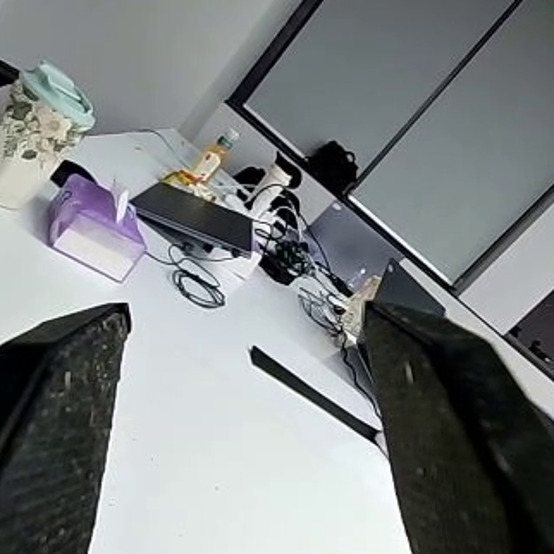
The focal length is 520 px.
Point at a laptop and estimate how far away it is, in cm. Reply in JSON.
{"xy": [164, 205], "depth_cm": 98.1}
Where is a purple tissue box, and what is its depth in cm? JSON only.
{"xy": [83, 231], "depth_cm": 59.1}
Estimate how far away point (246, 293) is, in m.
0.990
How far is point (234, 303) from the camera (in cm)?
89.2
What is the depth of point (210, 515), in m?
0.415
